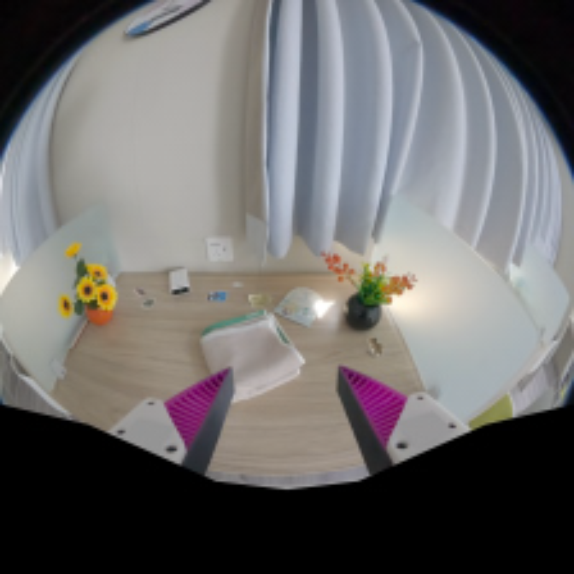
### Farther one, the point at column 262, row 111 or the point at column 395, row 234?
The point at column 395, row 234, I'd say.

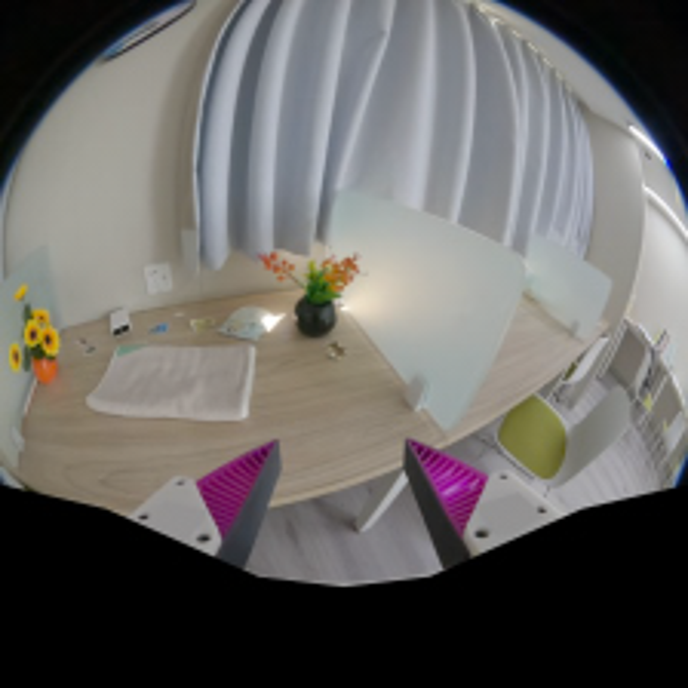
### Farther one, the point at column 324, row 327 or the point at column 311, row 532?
The point at column 311, row 532, I'd say.

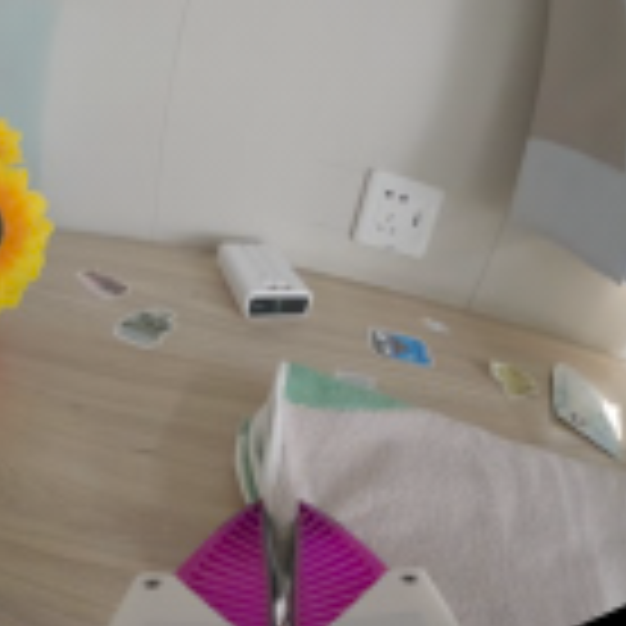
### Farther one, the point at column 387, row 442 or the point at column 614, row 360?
The point at column 614, row 360, I'd say.

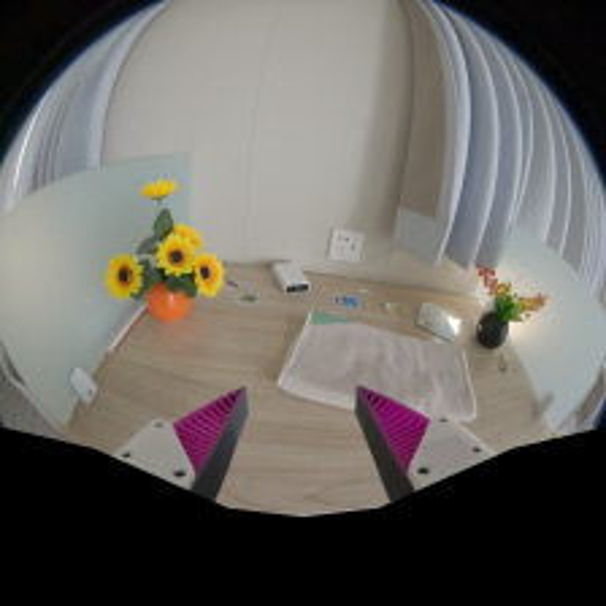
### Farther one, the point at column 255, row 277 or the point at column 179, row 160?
The point at column 255, row 277, I'd say.

